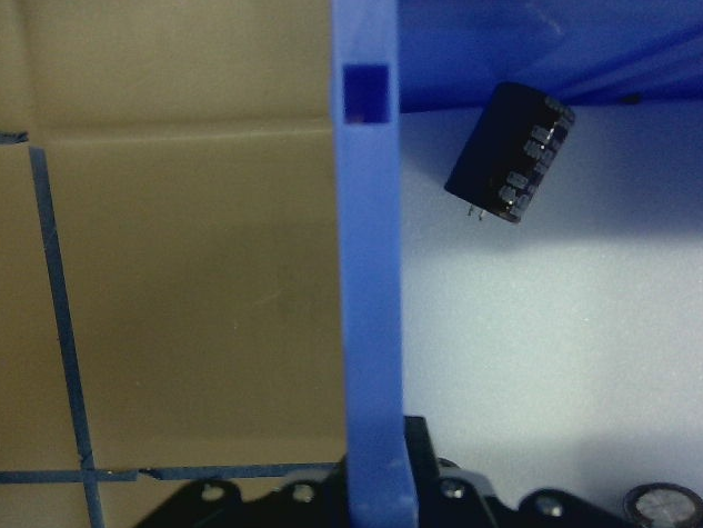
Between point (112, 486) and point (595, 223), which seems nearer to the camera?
point (595, 223)

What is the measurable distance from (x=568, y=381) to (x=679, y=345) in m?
0.071

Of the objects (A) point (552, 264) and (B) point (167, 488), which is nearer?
(A) point (552, 264)

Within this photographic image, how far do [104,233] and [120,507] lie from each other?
200 millimetres

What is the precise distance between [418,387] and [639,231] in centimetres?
16.3

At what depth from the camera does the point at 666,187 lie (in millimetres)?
298

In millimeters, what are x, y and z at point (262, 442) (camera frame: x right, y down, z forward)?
(-62, 126, 361)

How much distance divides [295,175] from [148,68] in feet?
0.364

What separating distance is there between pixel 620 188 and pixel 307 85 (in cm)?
19.7

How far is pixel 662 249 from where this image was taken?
1.004 ft

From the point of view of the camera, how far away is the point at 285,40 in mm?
313

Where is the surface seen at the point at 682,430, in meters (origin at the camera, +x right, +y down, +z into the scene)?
(0.212, 0.107, 0.326)

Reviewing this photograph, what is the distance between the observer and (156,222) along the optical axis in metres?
0.334

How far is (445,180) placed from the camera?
30.5 centimetres

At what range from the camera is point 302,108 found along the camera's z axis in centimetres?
32.0

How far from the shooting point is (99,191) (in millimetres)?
331

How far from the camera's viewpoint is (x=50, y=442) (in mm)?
364

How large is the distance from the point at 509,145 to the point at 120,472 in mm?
340

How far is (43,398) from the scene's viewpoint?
1.176 ft

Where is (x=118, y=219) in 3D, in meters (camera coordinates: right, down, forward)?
(-0.151, -0.029, 0.334)

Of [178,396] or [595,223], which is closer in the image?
[595,223]
